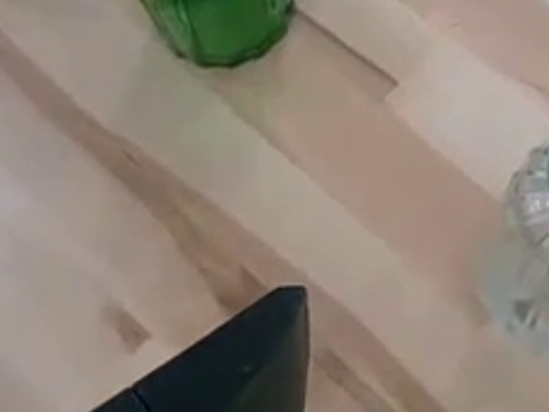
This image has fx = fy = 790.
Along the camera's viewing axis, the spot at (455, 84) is 13.1 inches out.
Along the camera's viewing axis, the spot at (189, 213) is 13.3 inches out.
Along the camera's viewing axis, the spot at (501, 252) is 11.9 inches out.
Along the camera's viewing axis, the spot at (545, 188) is 8.1 inches out.
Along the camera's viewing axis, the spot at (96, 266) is 13.3 inches out.
